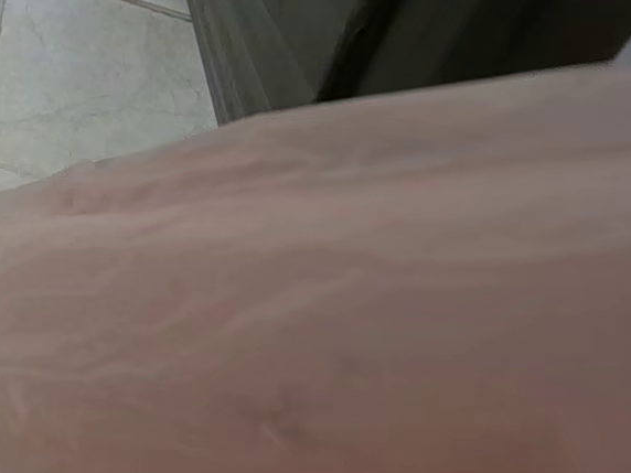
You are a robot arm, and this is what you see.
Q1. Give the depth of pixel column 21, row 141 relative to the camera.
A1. About 33.2 cm.

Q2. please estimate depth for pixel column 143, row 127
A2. About 34.0 cm.

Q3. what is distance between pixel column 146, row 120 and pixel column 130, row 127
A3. About 0.8 cm.

